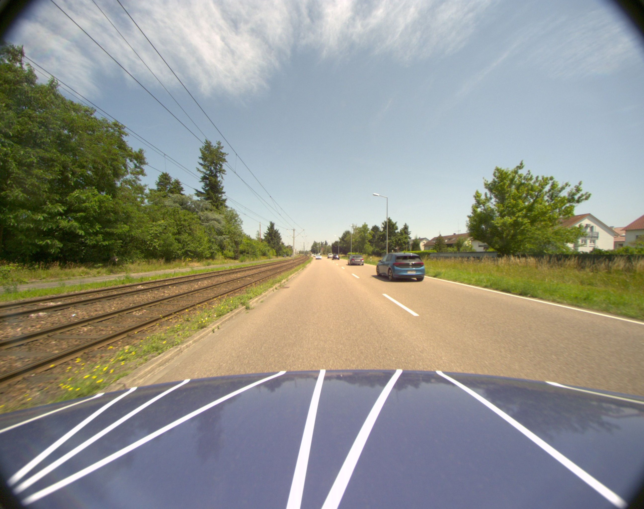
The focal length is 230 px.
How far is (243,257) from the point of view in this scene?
46.0 m

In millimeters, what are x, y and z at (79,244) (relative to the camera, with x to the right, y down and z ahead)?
(-16577, -867, 15391)

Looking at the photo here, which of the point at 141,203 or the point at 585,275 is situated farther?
the point at 141,203

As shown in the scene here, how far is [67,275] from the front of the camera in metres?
14.5

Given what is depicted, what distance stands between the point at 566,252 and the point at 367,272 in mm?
14982

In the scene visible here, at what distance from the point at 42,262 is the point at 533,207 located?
40.1 m

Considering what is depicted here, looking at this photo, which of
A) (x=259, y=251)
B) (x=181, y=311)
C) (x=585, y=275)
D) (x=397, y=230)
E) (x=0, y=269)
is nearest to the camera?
(x=181, y=311)

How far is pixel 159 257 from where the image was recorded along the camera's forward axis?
25.6 meters

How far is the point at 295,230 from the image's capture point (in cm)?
5153

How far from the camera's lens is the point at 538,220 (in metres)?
22.1

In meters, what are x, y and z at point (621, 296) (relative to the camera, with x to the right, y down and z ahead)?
(9.66, 1.29, 7.33)

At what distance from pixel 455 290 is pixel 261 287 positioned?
8852 millimetres

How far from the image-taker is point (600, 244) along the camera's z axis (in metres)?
44.7

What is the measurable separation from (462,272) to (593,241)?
169 ft

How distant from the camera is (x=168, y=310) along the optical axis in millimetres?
7082

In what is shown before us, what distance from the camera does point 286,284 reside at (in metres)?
13.1

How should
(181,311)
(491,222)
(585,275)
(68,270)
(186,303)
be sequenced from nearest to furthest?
(181,311) → (186,303) → (585,275) → (68,270) → (491,222)

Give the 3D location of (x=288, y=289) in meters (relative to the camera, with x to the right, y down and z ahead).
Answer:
(-1.75, 1.60, 11.28)

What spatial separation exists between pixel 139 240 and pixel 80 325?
1963 centimetres

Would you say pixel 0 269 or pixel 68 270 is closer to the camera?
pixel 0 269

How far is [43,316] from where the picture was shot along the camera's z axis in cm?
587

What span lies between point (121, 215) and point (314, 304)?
20.9 m

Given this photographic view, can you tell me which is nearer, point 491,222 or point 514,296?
point 514,296
